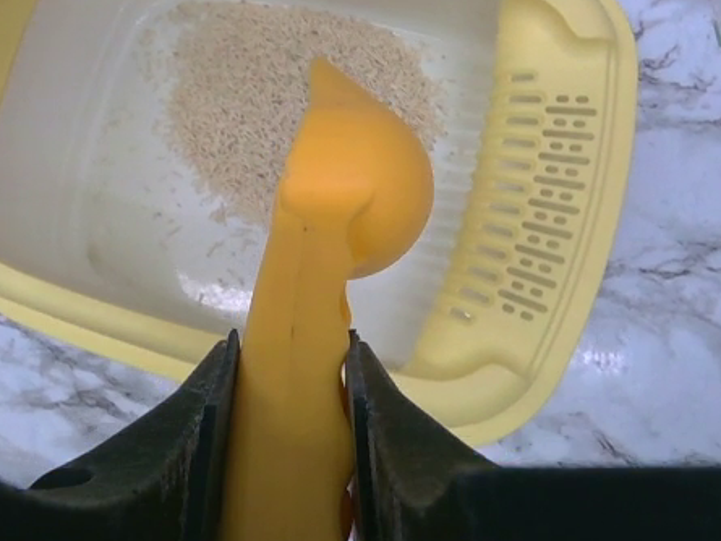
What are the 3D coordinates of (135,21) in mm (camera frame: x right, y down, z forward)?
(-162, -178, 445)

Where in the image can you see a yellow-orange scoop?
[326, 251]

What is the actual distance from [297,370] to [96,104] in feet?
1.282

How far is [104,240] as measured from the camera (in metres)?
0.437

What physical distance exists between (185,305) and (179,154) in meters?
0.106

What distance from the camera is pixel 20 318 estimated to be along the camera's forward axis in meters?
0.329

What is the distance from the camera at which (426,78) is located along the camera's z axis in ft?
1.421

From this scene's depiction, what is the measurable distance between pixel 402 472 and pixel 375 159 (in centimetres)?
12.0

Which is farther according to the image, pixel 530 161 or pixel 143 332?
pixel 530 161

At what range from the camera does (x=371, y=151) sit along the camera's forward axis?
0.601ft

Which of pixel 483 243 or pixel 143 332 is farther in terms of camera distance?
pixel 483 243

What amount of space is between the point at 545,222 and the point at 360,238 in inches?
7.18

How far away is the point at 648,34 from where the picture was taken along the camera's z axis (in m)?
0.433

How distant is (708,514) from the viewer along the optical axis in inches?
1.32

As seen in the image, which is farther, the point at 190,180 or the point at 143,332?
the point at 190,180

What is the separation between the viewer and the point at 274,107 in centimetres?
42.5

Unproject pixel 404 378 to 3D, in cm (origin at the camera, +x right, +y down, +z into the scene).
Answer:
(2.1, 5.3, 31.8)

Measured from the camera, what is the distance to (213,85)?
0.439 metres
